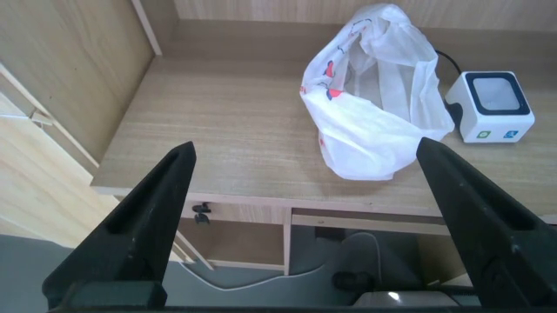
Is point (x=533, y=196) farther from the camera than point (x=152, y=191), or is it the other way around?
a: point (x=152, y=191)
b: point (x=533, y=196)
b: point (x=533, y=196)
What's the range from the camera to point (x=291, y=114)?
a: 518 millimetres
b: 364 millimetres
a: 518 millimetres
What's the range from the camera to point (x=356, y=157)?
a: 749 millimetres
b: 204 millimetres
c: 391 millimetres
c: 391 millimetres
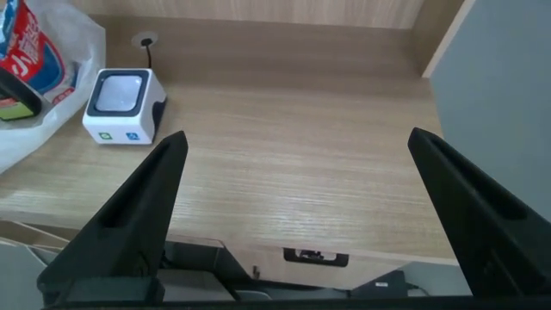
Is point (x=129, y=23) farther from the camera than point (x=513, y=117), or is it the other way around?
a: point (x=513, y=117)
b: point (x=129, y=23)
a: point (x=513, y=117)
What's the range from the camera to point (x=51, y=213)?
a: 410 millimetres
b: 802 millimetres
a: 410 millimetres
What's the range from the camera to point (x=347, y=17)?
a: 315 millimetres
b: 600 millimetres
c: 1145 millimetres
d: 2184 millimetres
b: 600 millimetres
